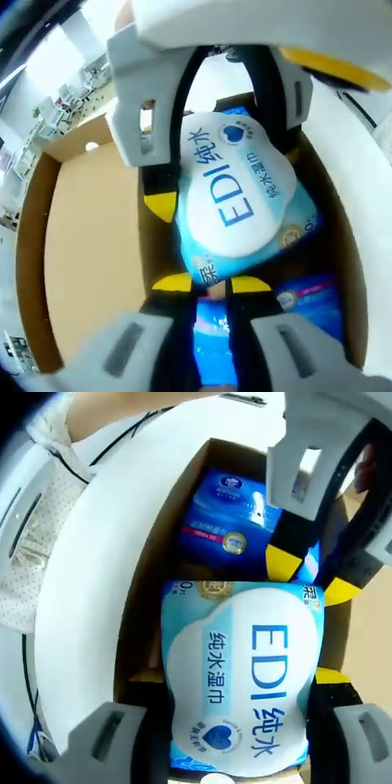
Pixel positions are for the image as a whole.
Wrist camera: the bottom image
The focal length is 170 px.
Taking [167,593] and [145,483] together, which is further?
[145,483]

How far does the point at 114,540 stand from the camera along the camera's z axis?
0.19 m

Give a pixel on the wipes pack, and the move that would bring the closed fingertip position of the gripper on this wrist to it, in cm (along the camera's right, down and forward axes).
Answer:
(240, 670), offset (-2.3, -2.6, -6.3)

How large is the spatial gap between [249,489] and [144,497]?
14.3cm

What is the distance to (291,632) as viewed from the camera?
0.198 feet

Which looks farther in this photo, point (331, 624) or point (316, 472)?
point (331, 624)

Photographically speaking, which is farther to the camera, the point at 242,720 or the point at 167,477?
the point at 167,477

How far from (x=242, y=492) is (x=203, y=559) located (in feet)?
0.23

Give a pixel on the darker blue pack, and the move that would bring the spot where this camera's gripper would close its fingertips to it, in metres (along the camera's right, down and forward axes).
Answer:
[232,510], offset (-0.012, -0.120, 0.004)

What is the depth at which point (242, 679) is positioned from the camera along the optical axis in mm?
57

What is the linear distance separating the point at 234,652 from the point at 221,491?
129 mm

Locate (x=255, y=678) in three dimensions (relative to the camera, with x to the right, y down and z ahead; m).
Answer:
(0.021, 0.035, 0.056)

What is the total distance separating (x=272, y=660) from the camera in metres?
0.06

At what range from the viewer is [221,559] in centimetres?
12.7

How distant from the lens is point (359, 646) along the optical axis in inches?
3.16

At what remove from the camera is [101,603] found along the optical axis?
0.584 feet

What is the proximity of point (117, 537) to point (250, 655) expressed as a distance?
0.654ft

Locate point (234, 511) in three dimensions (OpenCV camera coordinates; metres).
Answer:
(0.028, -0.062, 0.125)

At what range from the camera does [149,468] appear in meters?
0.21
